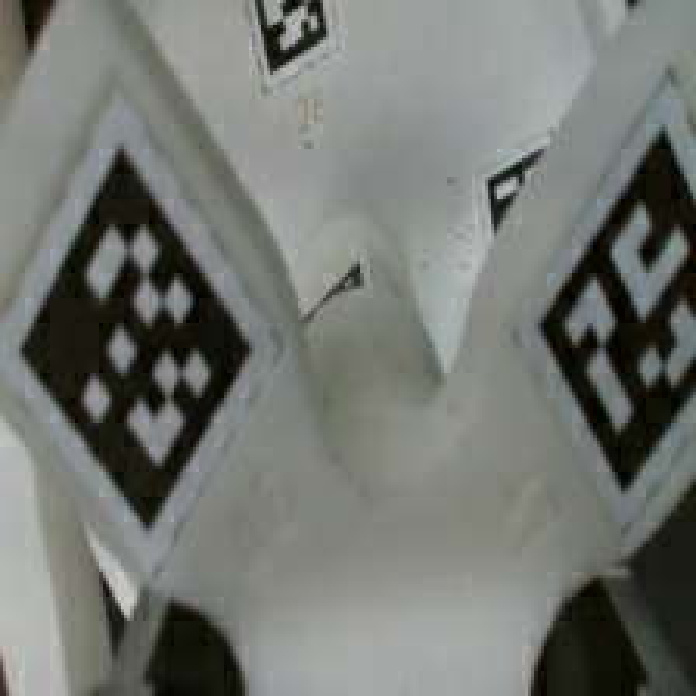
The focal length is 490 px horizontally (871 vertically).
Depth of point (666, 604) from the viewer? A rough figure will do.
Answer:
0.21 m
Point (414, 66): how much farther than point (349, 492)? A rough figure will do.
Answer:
0.10 m
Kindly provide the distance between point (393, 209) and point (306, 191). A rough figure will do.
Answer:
0.03 m
